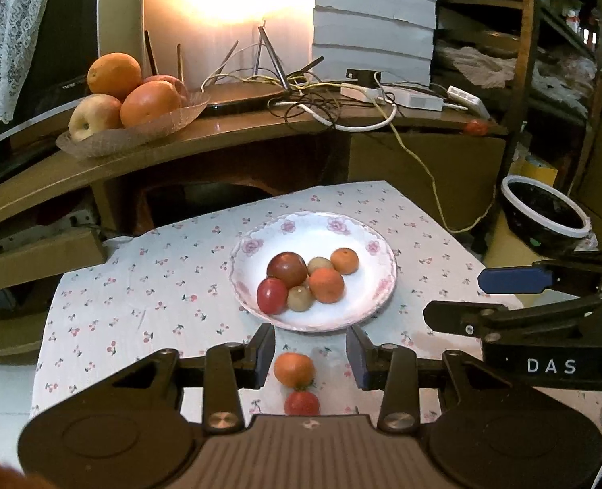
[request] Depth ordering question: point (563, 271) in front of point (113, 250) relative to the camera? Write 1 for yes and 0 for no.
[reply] 1
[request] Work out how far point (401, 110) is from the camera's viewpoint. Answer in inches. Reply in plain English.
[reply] Point (401, 110) sits about 21.8 in away.
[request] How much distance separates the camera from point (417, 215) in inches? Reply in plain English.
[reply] Somewhere near 17.4 in.
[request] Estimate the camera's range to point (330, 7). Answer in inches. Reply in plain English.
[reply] Close to 23.2 in.
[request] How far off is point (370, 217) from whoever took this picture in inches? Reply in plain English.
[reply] Its depth is about 17.2 in.
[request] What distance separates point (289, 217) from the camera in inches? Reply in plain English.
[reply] The depth is 15.2 in.
